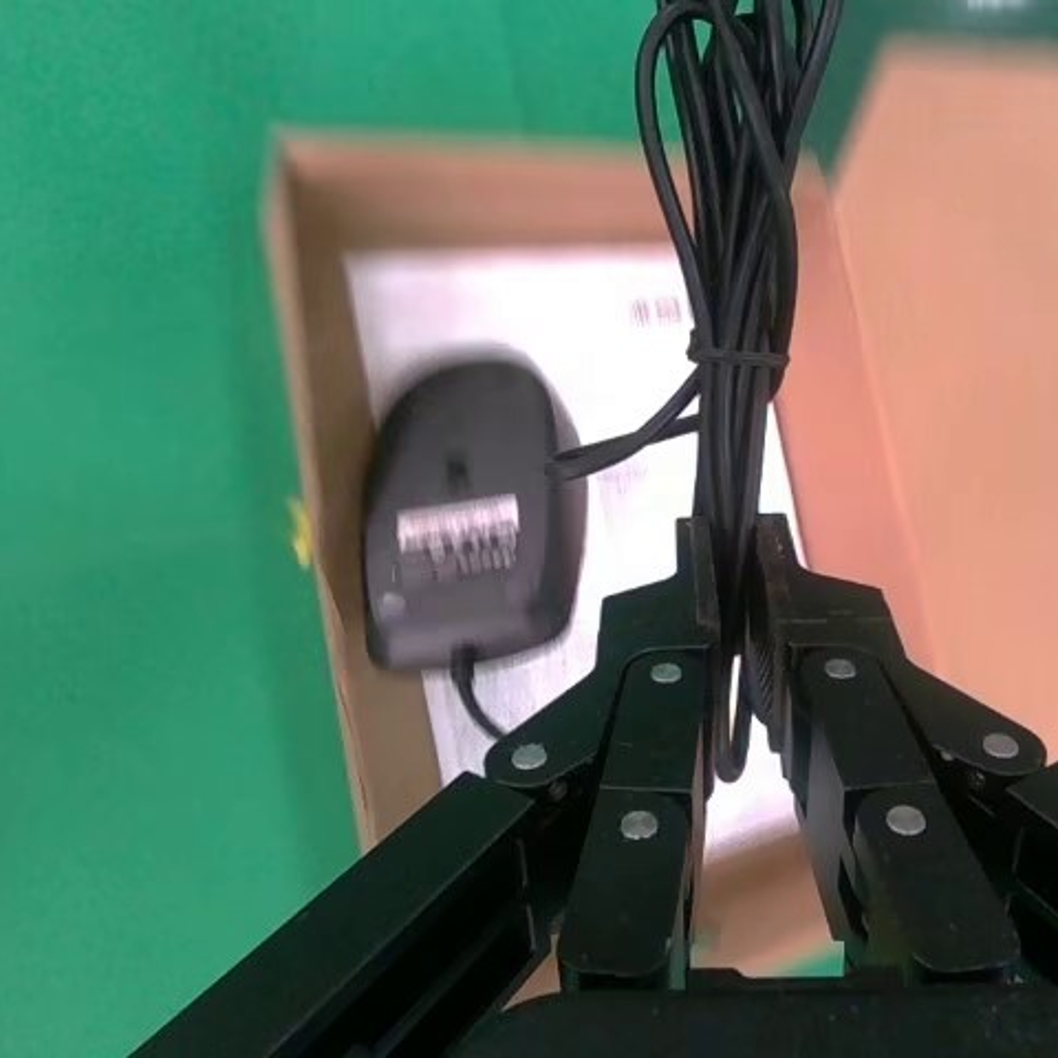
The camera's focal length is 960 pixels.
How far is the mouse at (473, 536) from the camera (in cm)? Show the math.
Physical size: about 8.8 cm
Opposite edges: (473, 358), (473, 660)
Apparent size = 660 - 358 = 302 px
Distance from the camera = focal length * physical size / apparent size = 960 * 8.8 / 302 = 28.0 cm
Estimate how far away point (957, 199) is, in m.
0.34
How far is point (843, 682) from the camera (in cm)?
11.1
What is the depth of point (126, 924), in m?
0.25
